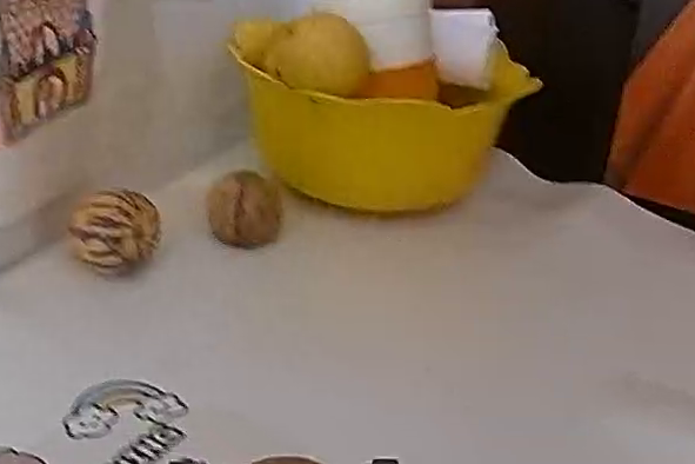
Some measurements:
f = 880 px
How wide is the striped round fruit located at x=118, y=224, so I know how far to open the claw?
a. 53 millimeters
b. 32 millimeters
a
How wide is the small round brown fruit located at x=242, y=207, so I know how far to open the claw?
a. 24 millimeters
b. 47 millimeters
b
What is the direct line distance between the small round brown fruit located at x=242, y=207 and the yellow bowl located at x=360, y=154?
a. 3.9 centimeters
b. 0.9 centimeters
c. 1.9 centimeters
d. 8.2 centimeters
d
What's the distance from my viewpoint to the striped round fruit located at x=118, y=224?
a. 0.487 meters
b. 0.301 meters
a
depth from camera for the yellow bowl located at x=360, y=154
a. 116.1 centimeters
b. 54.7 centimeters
b
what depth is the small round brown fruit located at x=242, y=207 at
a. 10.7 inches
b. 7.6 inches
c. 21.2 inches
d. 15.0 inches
c
